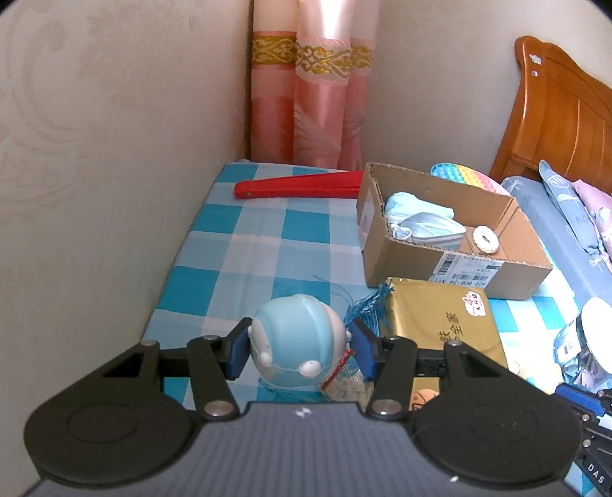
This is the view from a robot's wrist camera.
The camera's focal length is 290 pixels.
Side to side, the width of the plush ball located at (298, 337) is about 4.3 centimeters.
